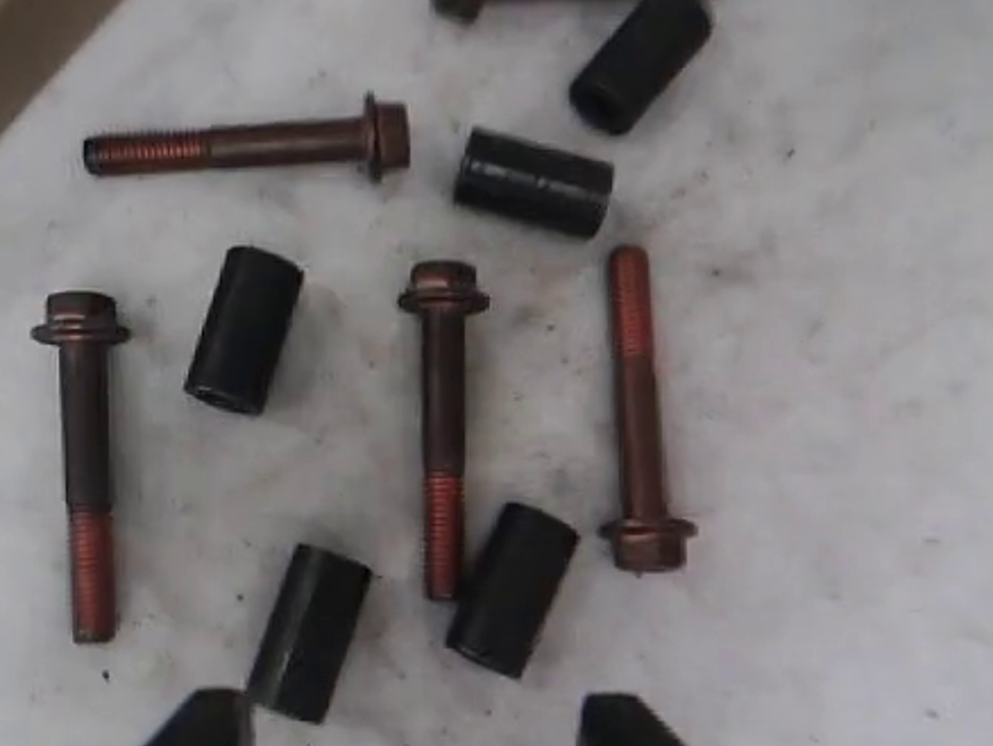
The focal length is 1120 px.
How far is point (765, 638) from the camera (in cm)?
23.5
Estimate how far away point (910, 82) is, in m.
0.255
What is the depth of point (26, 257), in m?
0.241
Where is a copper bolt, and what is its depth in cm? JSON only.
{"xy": [375, 139], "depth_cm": 23.6}
